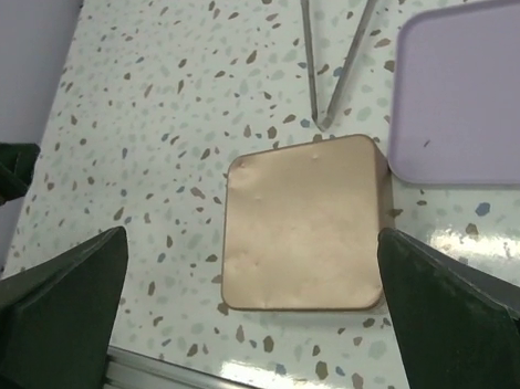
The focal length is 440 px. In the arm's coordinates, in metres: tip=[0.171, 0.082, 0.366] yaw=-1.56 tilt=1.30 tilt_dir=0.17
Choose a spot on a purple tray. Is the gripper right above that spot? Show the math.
Purple tray: pixel (486, 113)
Going straight down, the gripper lands at: (434, 318)
Error right in the picture ≈ 0.085 m
Error up in the picture ≈ 0.207 m
Picture right, in the arm's axes = (cos(yaw), sin(yaw)) = (cos(-1.56), sin(-1.56)) = (0.011, -1.000)
Picture up, in the arm's axes = (-sin(yaw), cos(yaw)) = (1.000, 0.011)
Move = error right × picture right + error up × picture up = 0.085 × (0.011, -1.000) + 0.207 × (1.000, 0.011) = (0.208, -0.083) m
New position = tip + move = (0.171, 0.082) + (0.208, -0.083) = (0.379, -0.001) m
Length of the move = √(0.208² + (-0.083)²) = 0.224 m
Lined up (within 0.02 m)? 0.224 ≥ 0.02, so no
